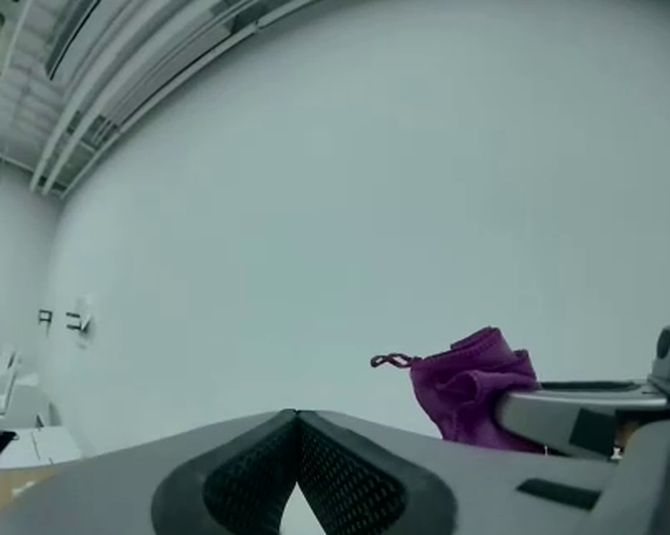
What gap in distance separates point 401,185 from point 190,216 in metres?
0.697

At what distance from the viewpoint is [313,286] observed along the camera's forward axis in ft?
1.808

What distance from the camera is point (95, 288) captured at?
3.188ft

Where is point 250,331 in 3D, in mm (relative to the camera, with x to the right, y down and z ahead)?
(-205, 156, 575)

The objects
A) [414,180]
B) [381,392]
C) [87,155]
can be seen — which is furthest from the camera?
[87,155]

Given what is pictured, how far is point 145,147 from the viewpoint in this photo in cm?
116.7

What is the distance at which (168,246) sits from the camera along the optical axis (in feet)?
2.613

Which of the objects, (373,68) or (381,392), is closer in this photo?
(381,392)

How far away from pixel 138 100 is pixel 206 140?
1.099 metres

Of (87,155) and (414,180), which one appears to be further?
(87,155)

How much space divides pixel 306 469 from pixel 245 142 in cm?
92.7

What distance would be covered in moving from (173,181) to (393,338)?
1.032 metres

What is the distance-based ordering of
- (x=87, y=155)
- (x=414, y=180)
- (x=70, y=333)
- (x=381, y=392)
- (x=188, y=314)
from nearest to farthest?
(x=381, y=392)
(x=414, y=180)
(x=188, y=314)
(x=70, y=333)
(x=87, y=155)

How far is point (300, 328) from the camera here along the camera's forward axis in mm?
534

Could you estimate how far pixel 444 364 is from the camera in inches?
6.05

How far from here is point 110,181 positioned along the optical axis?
126.8 cm

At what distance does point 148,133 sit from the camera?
1.204m

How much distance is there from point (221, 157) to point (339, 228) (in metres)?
0.577

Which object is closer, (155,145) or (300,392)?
(300,392)

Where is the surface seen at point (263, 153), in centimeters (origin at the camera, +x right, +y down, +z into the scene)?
(-21.5, -36.2, 73.7)

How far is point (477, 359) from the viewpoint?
14.4 centimetres

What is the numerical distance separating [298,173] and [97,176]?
6.605ft

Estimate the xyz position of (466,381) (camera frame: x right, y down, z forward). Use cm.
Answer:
(8.5, 7.0, 14.5)
